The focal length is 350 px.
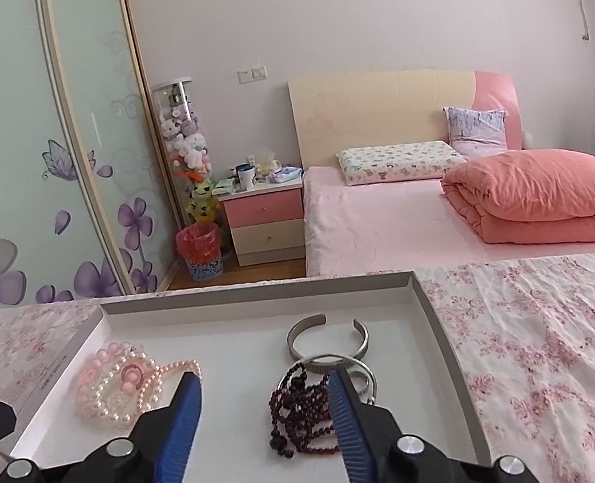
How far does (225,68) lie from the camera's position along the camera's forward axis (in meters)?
1.960

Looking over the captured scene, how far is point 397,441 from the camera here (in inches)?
2.87

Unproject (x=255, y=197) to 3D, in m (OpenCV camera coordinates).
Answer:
(-0.225, -0.244, 1.912)

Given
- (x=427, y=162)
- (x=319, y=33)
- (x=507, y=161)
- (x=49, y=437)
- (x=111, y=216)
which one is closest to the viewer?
(x=49, y=437)

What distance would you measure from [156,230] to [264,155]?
80.3cm

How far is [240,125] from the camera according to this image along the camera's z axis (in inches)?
82.88

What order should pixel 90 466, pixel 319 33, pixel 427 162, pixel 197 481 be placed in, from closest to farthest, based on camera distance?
pixel 90 466 < pixel 197 481 < pixel 427 162 < pixel 319 33

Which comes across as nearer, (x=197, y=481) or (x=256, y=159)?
(x=197, y=481)

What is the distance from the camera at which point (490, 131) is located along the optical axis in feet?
6.003

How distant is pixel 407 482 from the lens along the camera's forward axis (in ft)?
0.203

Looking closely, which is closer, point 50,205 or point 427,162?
point 50,205

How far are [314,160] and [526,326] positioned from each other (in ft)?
6.319

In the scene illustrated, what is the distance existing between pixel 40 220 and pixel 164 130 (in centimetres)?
102.1

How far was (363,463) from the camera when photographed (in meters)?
0.070

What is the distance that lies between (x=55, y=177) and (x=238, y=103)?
1216 mm

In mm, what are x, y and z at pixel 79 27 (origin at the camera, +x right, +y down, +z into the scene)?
(-1035, -1130, 1275)

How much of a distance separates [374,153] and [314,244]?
2.869ft

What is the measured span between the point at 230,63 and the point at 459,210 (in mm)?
1560

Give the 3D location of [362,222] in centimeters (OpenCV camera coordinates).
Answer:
(24.2, -7.1, 129.3)

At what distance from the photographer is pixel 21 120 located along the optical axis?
3.169 ft

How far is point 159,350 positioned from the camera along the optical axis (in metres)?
0.299

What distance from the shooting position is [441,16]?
5.781 ft

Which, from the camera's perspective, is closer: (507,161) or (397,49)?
(507,161)
